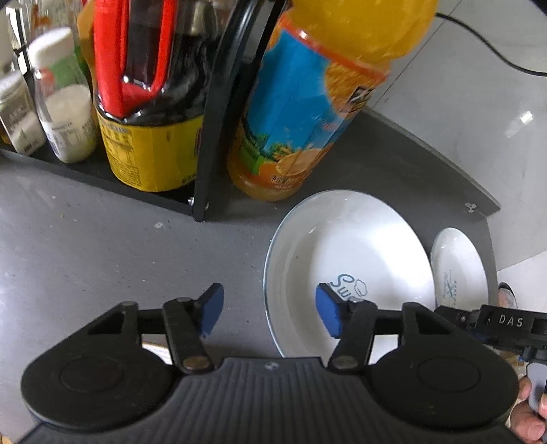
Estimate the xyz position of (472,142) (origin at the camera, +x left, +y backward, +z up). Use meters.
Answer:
(-0.343, -0.310, 0.145)

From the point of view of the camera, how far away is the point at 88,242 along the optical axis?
0.186m

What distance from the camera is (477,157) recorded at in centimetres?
33.2

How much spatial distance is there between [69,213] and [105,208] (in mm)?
40

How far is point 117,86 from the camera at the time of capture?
4.20 inches

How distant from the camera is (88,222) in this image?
191mm

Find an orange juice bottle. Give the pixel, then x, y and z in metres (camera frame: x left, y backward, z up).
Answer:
(308,112), at (-0.024, -0.147, 0.072)

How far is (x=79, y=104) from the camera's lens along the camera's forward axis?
0.155 metres

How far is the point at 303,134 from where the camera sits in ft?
0.535

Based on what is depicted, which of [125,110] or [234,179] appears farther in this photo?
[234,179]

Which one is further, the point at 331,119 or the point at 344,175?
the point at 344,175

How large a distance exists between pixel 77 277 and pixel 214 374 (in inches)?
7.62

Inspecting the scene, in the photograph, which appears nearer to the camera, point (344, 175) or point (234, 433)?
point (234, 433)

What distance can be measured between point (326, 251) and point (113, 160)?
0.213m

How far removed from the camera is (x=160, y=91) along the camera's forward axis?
125 mm

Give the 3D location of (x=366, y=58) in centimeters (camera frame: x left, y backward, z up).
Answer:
(-5.2, -10.9, 9.3)

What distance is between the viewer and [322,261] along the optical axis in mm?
247

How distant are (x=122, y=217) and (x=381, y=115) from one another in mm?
356
